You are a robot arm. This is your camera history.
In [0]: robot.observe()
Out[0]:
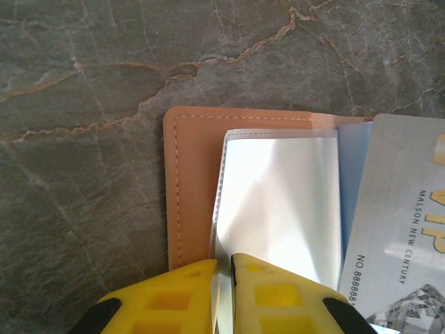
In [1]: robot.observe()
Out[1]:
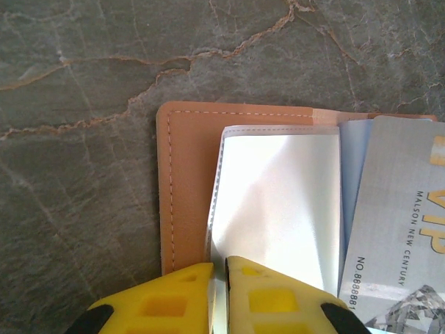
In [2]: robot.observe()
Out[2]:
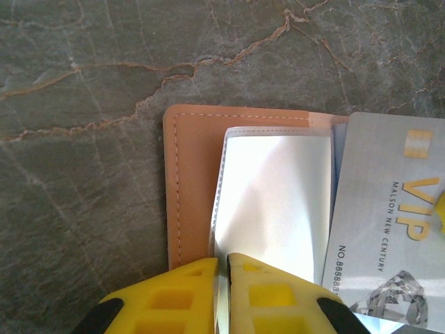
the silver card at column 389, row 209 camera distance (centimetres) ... 11.3
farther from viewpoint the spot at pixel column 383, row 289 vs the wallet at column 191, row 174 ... spot at pixel column 383, row 289
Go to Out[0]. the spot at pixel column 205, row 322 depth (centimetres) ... 6.1
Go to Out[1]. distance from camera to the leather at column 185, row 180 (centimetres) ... 9.1
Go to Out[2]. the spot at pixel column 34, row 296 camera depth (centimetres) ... 7.2
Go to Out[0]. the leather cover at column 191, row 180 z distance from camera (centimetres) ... 9.0
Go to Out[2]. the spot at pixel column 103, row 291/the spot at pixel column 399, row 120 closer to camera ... spot at pixel column 103, row 291
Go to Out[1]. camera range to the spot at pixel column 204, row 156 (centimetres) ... 9.4
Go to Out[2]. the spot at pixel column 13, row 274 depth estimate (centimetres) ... 7.0
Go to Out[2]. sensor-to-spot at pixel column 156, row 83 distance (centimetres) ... 8.9
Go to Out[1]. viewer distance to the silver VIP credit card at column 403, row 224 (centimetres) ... 11.1
